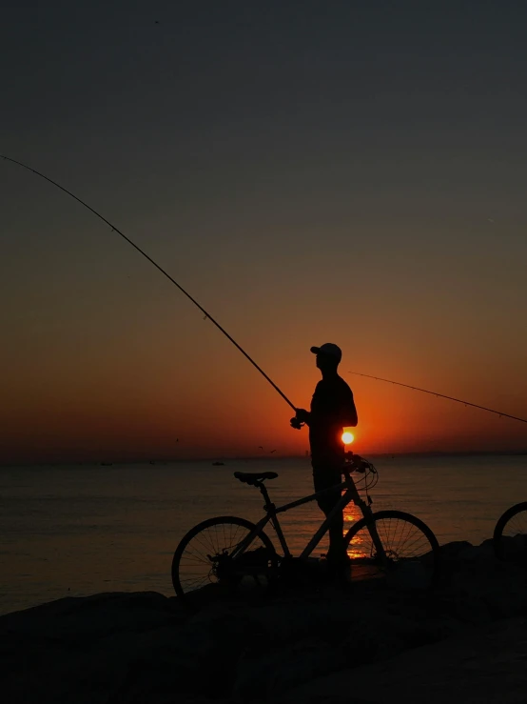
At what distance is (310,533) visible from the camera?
129 feet

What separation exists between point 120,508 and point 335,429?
2501 inches

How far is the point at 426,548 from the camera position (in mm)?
25453

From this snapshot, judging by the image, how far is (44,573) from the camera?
28.0 meters

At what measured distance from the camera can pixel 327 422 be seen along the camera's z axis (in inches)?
322

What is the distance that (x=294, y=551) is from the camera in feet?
99.7

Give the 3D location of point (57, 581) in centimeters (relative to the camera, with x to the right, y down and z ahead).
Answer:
(-674, 750, 2591)

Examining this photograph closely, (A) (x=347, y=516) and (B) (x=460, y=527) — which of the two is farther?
(A) (x=347, y=516)

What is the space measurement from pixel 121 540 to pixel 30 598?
55.2ft

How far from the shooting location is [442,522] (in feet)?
145

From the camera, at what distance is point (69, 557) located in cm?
3256

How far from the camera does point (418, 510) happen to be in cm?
5444

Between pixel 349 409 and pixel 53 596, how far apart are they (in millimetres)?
17318

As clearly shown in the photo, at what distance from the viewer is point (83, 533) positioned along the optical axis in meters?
43.8

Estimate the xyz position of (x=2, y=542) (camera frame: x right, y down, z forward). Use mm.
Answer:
(-13250, 9654, 40156)

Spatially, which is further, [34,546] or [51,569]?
[34,546]

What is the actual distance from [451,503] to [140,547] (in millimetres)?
33261

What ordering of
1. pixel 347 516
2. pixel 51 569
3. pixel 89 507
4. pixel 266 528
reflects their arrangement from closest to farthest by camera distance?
pixel 51 569
pixel 266 528
pixel 347 516
pixel 89 507

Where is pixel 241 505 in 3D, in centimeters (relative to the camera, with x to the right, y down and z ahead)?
(-200, 1373, 7094)

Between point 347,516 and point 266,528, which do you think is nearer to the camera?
point 266,528

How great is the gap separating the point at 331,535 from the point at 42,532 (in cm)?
4129

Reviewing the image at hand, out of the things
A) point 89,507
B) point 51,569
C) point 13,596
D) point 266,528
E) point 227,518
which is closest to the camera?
point 227,518

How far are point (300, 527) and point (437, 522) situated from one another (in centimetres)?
775
